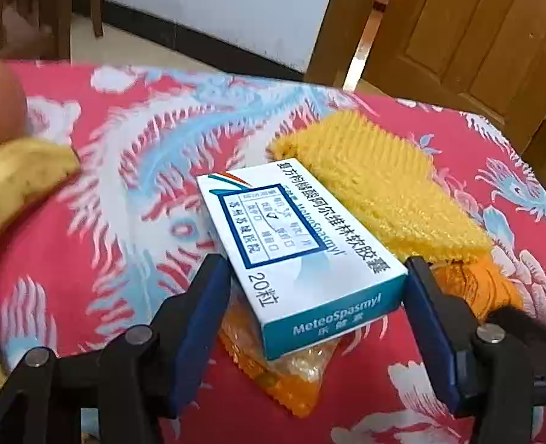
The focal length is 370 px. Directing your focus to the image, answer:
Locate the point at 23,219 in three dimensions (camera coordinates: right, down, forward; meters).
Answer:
(-0.124, 0.004, 0.154)

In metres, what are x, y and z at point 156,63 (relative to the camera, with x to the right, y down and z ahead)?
(-0.473, -0.597, 1.309)

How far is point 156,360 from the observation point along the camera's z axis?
0.078 metres

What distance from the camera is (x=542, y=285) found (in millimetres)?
199

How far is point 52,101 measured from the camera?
8.54 inches

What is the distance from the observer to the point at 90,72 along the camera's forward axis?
0.249m

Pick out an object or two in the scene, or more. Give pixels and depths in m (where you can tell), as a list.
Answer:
- yellow foam net (383, 185)
- orange snack wrapper (287, 366): 0.132 m
- red flowered tablecloth (130, 154): 0.202 m

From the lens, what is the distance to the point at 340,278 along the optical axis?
0.108 meters

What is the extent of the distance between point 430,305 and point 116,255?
0.434 feet

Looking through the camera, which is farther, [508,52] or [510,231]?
[508,52]

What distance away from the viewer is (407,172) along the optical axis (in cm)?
18.9

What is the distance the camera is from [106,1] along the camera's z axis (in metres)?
1.355

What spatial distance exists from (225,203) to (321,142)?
78mm

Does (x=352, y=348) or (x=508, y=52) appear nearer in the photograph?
(x=352, y=348)

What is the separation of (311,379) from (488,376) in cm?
7.5

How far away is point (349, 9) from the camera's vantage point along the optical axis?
986mm

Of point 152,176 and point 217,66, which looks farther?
point 217,66

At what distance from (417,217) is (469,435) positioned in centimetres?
10.9
